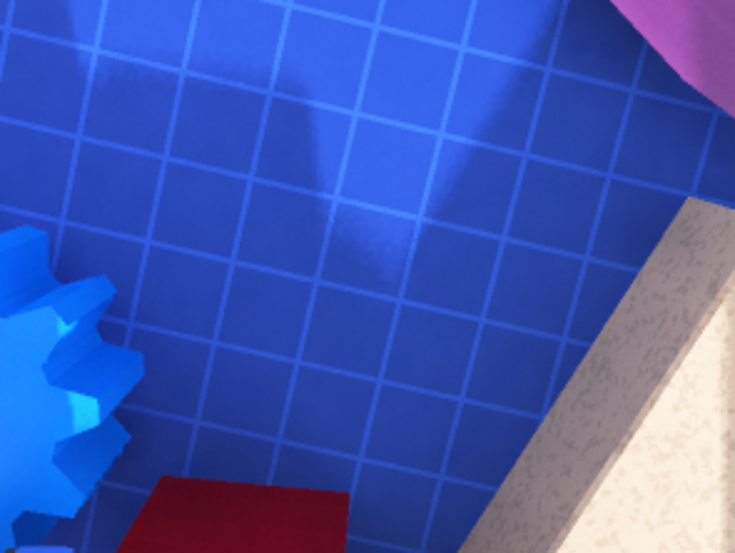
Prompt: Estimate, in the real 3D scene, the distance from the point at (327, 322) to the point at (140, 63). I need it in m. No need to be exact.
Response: The point at (327, 322) and the point at (140, 63) sit about 0.05 m from each other.

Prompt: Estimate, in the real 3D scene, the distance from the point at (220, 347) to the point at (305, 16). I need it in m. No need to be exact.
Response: The point at (220, 347) and the point at (305, 16) sit about 0.06 m from each other.

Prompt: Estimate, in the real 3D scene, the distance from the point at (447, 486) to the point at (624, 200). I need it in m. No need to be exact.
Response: The point at (447, 486) and the point at (624, 200) sit about 0.06 m from each other.

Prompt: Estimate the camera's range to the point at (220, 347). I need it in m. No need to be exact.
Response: The distance between the lens and the point at (220, 347) is 0.14 m.

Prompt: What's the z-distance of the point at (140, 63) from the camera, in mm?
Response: The point at (140, 63) sits 129 mm from the camera.

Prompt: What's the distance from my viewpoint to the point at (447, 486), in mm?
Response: The depth of the point at (447, 486) is 144 mm.

